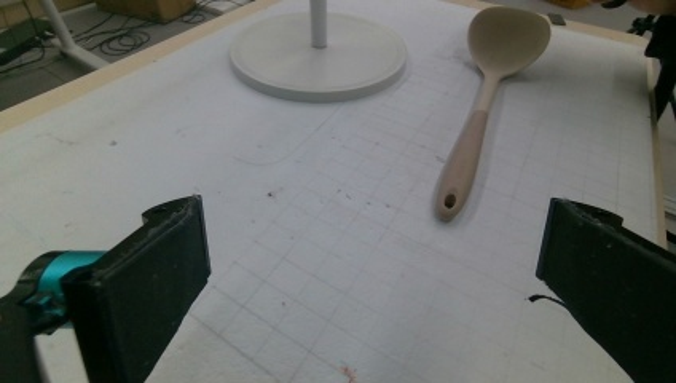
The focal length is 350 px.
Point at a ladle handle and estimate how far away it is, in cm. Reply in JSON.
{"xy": [456, 179], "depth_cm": 26.2}
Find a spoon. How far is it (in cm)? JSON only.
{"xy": [507, 35], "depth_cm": 39.6}
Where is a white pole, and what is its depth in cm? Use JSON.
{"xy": [316, 15], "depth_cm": 38.5}
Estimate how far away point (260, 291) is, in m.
0.205
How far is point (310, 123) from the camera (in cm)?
33.0
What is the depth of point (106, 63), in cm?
155.2
